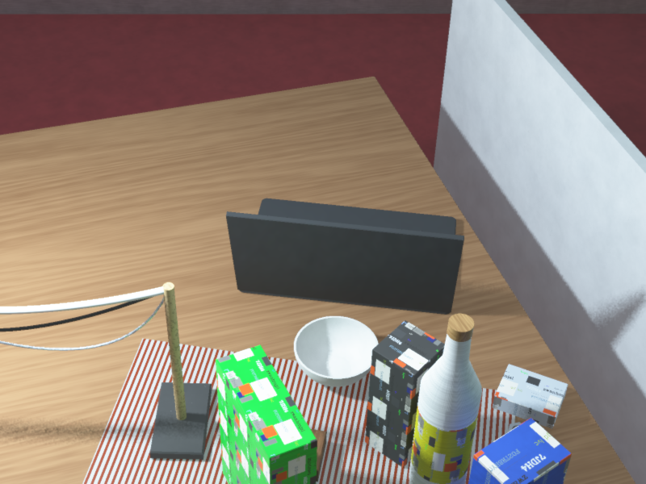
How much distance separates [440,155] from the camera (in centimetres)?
236.2

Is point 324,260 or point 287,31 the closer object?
point 324,260

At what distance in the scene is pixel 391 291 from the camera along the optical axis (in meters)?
1.639

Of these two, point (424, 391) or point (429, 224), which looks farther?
point (429, 224)

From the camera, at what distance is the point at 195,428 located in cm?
147.6

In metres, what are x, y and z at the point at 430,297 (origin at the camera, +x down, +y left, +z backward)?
(0.085, -0.165, -1.638)

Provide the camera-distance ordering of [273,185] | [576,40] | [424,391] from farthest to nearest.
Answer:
[576,40]
[273,185]
[424,391]

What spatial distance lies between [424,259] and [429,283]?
6.7 centimetres

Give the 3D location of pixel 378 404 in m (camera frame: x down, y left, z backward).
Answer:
(0.215, -0.073, -1.413)

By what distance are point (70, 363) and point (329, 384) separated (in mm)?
388

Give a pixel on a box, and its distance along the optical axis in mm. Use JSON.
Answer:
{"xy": [261, 424], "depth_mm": 1215}

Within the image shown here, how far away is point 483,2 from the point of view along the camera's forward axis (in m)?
2.004

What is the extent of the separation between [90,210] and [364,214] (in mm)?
474

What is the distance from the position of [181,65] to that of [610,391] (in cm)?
233.2

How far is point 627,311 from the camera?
5.596 ft

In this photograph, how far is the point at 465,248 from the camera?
179.6cm

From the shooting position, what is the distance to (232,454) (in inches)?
53.06

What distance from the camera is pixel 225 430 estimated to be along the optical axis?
134.7 centimetres

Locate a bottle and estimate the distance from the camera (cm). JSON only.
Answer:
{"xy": [446, 411], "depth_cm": 129.1}
